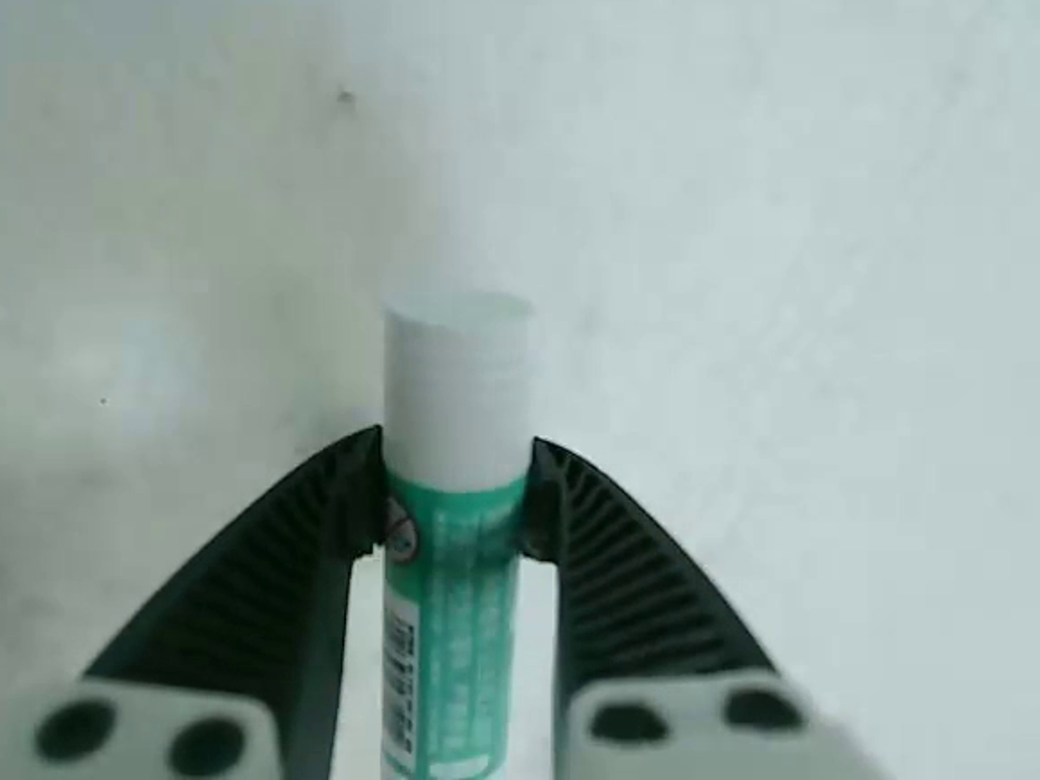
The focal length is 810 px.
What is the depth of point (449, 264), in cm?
15.8
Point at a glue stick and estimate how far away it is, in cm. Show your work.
Pixel: (456, 431)
Edges: (385, 534), (516, 535)
Size in the image = √((516 − 385)² + (535 − 534)²) = 131 px
Physical size ≈ 2.0 cm
Distance = focal length × physical size / size in the image = 810 × 2.0 / 131 = 12.4 cm
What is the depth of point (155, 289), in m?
0.15
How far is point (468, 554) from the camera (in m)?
0.12
